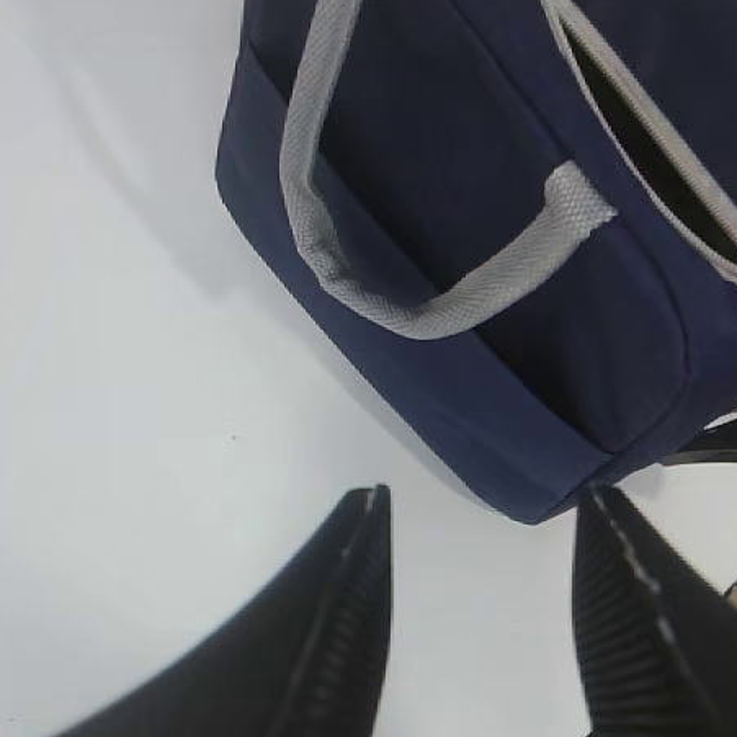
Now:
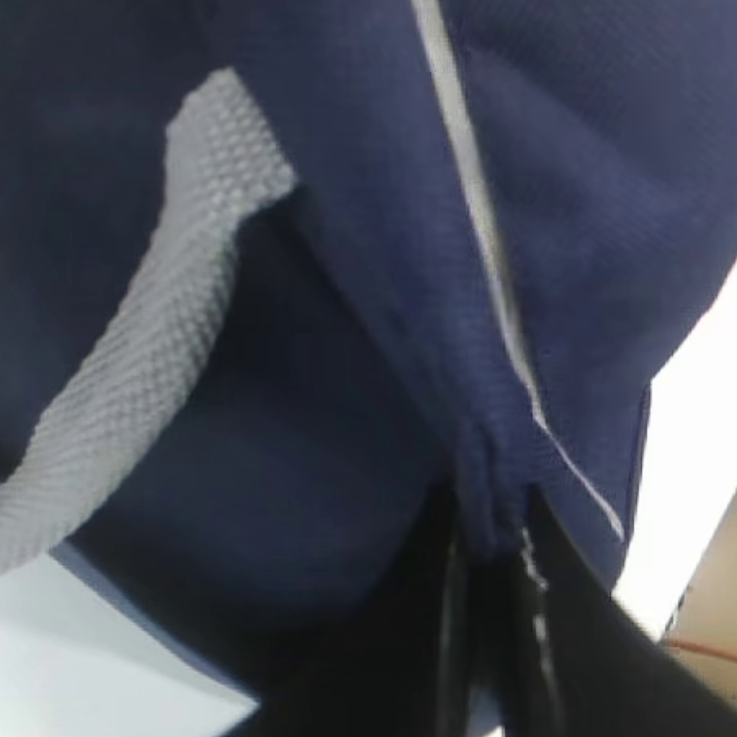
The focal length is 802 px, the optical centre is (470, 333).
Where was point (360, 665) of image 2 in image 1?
on the gripper
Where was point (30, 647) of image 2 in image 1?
[255, 512]
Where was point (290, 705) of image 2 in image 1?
on the gripper
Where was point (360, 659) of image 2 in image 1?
on the gripper
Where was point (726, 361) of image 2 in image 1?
out of view
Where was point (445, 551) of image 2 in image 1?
on the gripper
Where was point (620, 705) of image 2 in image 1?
on the gripper
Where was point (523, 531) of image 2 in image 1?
on the gripper
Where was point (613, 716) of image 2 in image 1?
on the gripper
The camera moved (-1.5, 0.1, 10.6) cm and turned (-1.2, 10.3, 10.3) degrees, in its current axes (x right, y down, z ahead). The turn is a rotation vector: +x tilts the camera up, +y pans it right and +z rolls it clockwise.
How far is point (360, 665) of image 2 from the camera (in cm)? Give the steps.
In image 1: it moves with the camera, so can't triangulate
Depth ≈ 7.3 cm
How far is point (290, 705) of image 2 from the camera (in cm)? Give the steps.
In image 1: it moves with the camera, so can't triangulate
Depth ≈ 6.7 cm
